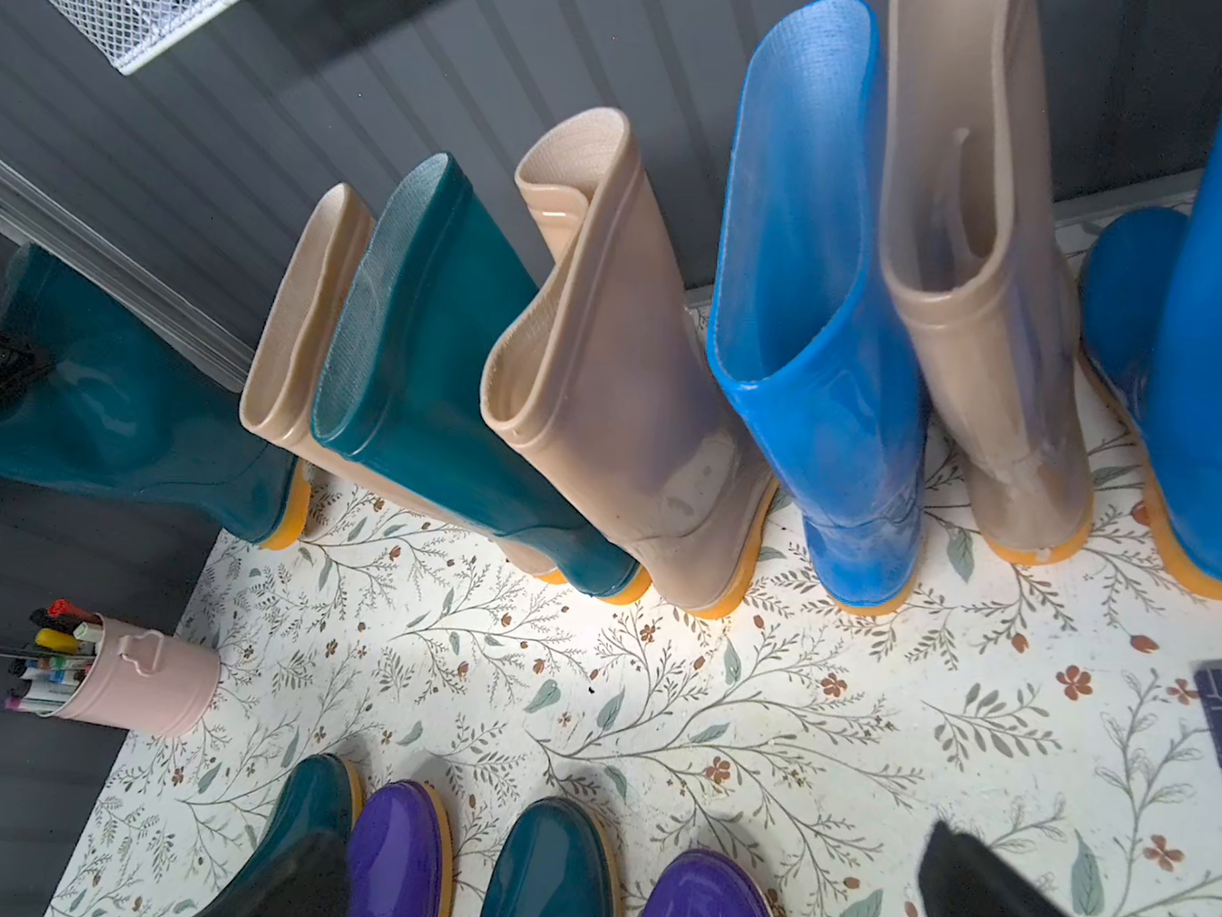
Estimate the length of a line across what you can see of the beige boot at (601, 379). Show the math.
Actual span ≈ 27.2 cm
Endpoints: (516, 172), (698, 616)
Span in the image = sqrt((698 - 516)^2 + (616 - 172)^2) = 480 px
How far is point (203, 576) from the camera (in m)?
0.745
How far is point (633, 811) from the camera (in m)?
0.405
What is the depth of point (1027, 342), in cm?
19.9
